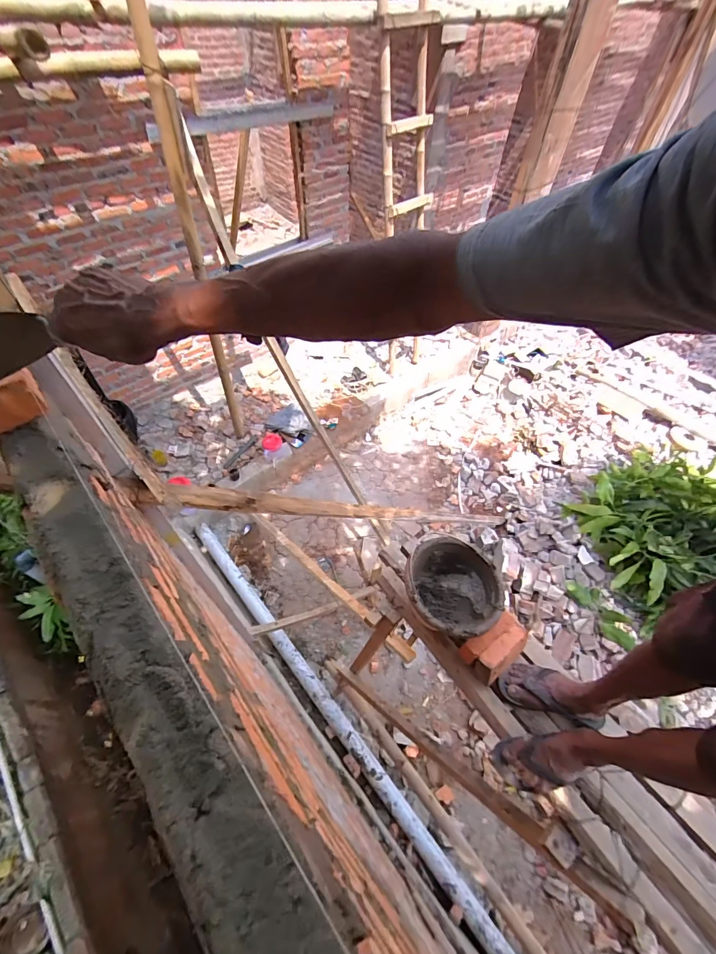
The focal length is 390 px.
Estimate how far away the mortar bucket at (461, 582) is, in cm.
102.3
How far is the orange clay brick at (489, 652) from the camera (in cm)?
100.9
